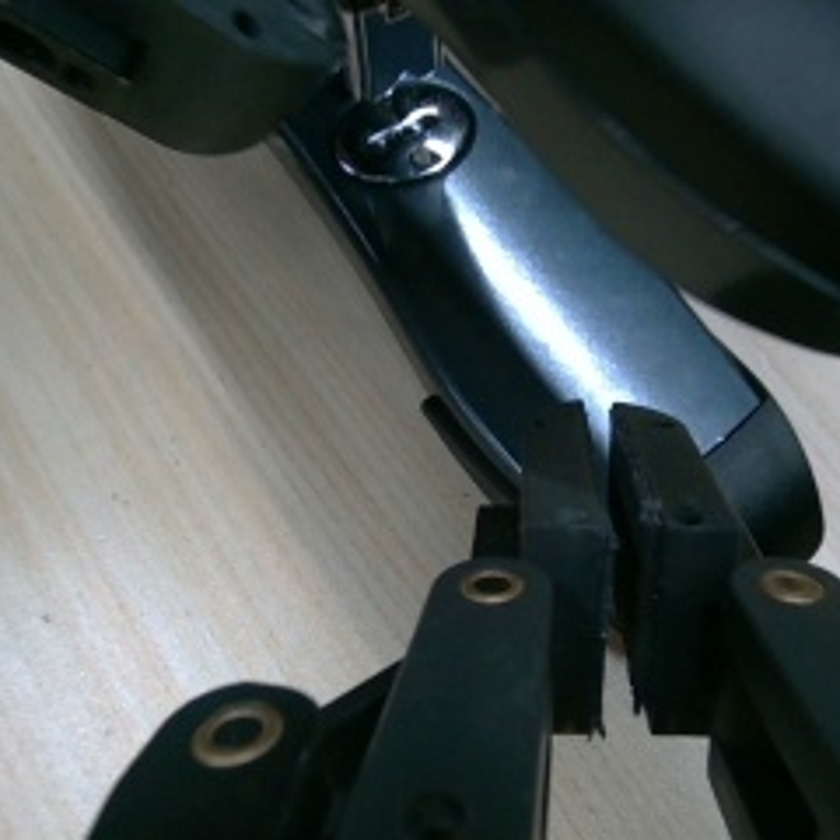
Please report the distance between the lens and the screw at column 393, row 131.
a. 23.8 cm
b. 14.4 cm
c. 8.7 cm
b
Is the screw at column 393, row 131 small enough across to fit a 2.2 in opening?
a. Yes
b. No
a
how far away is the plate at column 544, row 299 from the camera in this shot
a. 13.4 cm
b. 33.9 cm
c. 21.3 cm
a
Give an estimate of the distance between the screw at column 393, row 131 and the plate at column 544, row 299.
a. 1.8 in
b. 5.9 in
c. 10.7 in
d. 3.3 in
a
